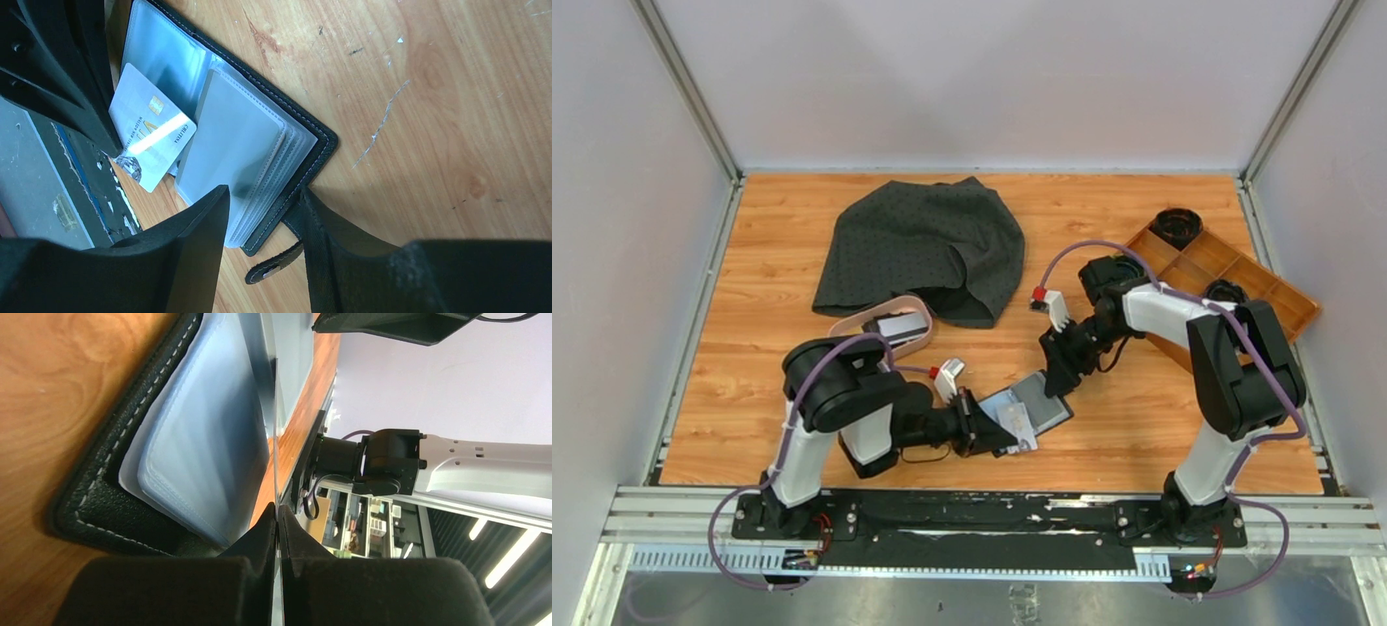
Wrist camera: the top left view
Is the separation between the pale grey credit card at (150, 134) and the tool tip below 40 millimetres? Yes or no?

no

pointing line of jaws within 11 millimetres of the card holder at (242, 134)
Yes or no?

no

Advance the TCP 8 millimetres along its approach direction: would it remain short of the card holder at (242, 134)? Yes or no?

yes

